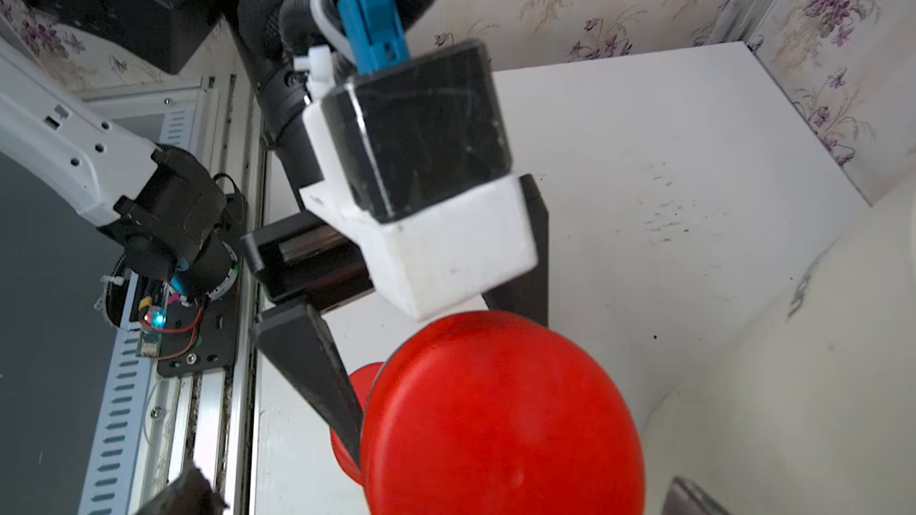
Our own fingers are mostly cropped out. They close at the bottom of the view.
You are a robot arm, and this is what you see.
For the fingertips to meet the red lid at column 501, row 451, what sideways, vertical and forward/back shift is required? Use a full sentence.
To bring the fingertips to the red lid at column 501, row 451, the gripper must move 0.6 inches to the right, 0.3 inches up and 0.3 inches forward.
